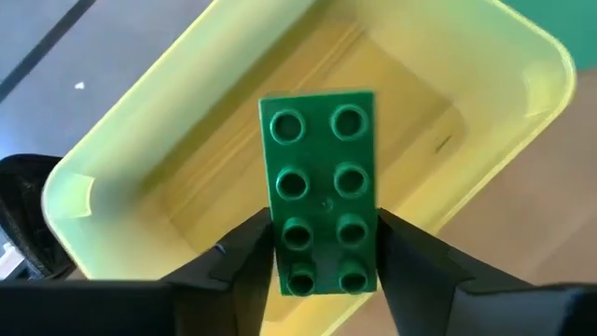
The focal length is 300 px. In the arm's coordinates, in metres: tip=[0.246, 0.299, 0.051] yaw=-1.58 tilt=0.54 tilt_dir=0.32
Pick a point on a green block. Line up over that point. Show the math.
Green block: at (318, 126)
Going straight down, the gripper lands at: (328, 223)
Error right in the image ≈ 0.001 m
Error up in the image ≈ 0.026 m
Image right, in the arm's axes = (cos(yaw), sin(yaw)) = (cos(-1.58), sin(-1.58)) = (-0.009, -1.000)
Image up, in the arm's axes = (-sin(yaw), cos(yaw)) = (1.000, -0.009)
Move = error right × image right + error up × image up = 0.001 × (-0.009, -1.000) + 0.026 × (1.000, -0.009) = (0.026, -0.001) m
Target = tip + move = (0.246, 0.299) + (0.026, -0.001) = (0.272, 0.298) m
Distance to move = √(0.026² + (-0.001)²) = 0.026 m
Lined up before moving (within 0.02 m)? 0.026 ≥ 0.02, so no
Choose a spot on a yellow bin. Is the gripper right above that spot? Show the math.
Yellow bin: at (156, 185)
Going straight down, the gripper lands at: (328, 223)
Error right in the image ≈ -0.109 m
Error up in the image ≈ 0.022 m
Image right, in the arm's axes = (cos(yaw), sin(yaw)) = (cos(-1.58), sin(-1.58)) = (-0.009, -1.000)
Image up, in the arm's axes = (-sin(yaw), cos(yaw)) = (1.000, -0.009)
Move = error right × image right + error up × image up = -0.109 × (-0.009, -1.000) + 0.022 × (1.000, -0.009) = (0.023, 0.109) m
Target = tip + move = (0.246, 0.299) + (0.023, 0.109) = (0.269, 0.408) m
Distance to move = √(0.023² + 0.109²) = 0.111 m
Lined up (within 0.02 m)? 0.111 ≥ 0.02, so no
